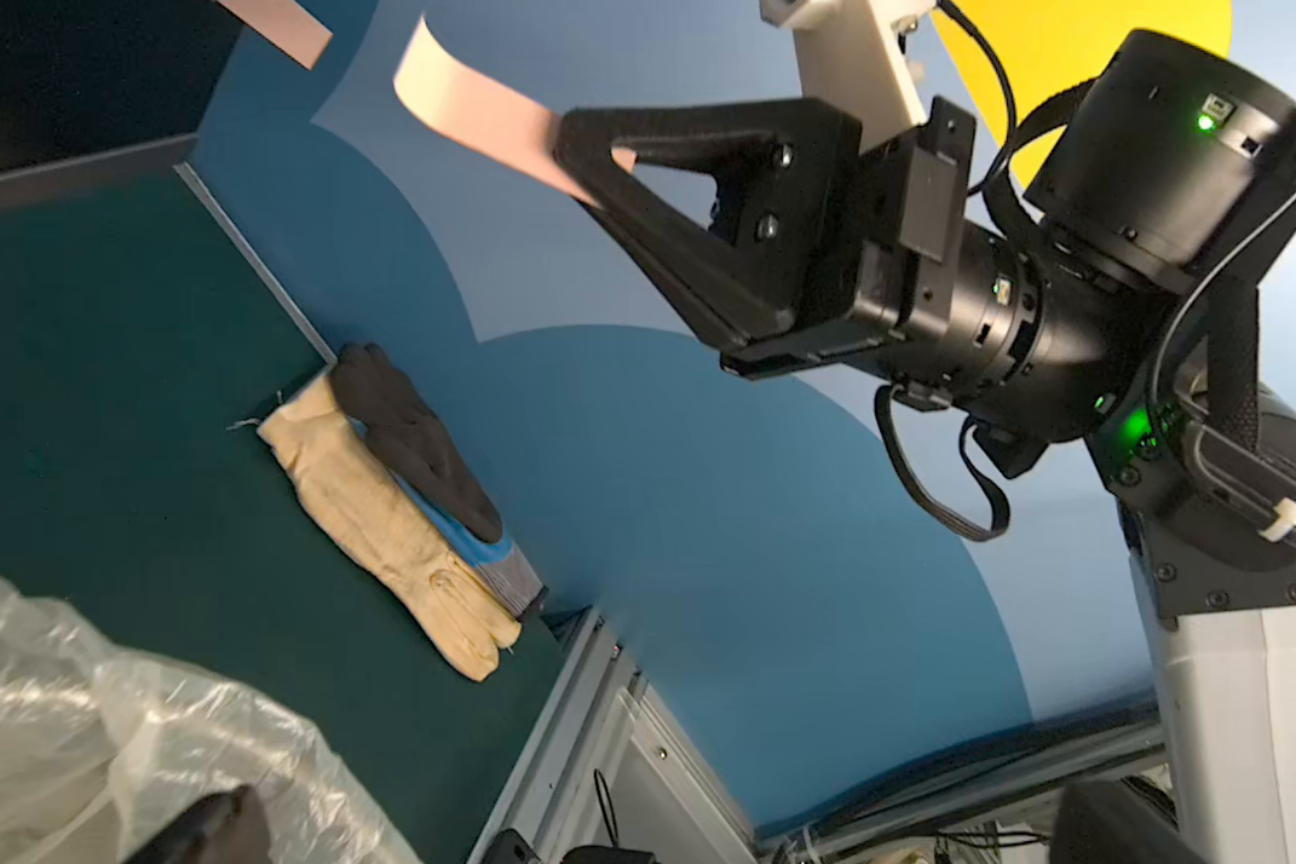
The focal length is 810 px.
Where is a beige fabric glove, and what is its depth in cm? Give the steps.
Location: (347, 489)
Edge pixels: (286, 404), (491, 670)
Size in the image = √((491 - 286)² + (670 - 404)²) = 336 px
True size ≈ 23.9 cm
Distance = focal length · true size / size in the image = 810 · 23.9 / 336 = 57.6 cm
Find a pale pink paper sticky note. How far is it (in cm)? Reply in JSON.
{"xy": [460, 101], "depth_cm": 21.7}
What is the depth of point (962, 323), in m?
0.238
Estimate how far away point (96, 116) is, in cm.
28.9
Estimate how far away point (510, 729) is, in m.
0.612
